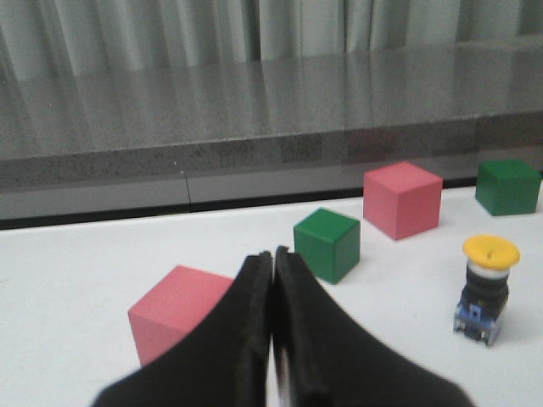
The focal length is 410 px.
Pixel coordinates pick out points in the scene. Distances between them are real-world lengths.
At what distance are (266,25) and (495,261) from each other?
92.0 centimetres

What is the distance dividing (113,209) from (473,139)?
1.570 feet

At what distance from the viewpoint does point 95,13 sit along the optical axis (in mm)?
1074

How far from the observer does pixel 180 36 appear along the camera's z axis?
1.09 m

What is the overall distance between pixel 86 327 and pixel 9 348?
0.06 meters

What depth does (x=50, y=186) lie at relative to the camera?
54.3 centimetres

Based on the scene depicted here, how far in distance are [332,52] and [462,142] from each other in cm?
64.7

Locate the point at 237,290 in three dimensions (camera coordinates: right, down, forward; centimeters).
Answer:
(-0.8, 2.5, 9.7)

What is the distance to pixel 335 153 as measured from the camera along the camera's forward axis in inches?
20.92

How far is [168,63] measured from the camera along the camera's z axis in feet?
3.72

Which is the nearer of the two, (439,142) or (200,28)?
(439,142)

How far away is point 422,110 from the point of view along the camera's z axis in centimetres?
56.4

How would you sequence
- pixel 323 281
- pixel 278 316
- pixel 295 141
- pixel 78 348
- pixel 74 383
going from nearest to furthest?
pixel 278 316, pixel 74 383, pixel 78 348, pixel 323 281, pixel 295 141

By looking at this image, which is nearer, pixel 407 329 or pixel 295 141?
pixel 407 329

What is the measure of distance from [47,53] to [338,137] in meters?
0.94

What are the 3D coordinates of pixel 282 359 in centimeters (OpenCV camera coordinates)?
(0.2, 3.9, 9.3)

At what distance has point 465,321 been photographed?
328mm

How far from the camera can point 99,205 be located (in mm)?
563

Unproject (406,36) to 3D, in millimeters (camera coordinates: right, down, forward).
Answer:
(364, -402, 1132)

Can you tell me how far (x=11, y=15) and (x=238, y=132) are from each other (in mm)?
851

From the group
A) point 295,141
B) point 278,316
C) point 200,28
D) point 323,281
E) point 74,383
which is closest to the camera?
point 278,316

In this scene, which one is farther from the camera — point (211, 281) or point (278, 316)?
point (211, 281)

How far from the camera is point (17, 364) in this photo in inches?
13.55
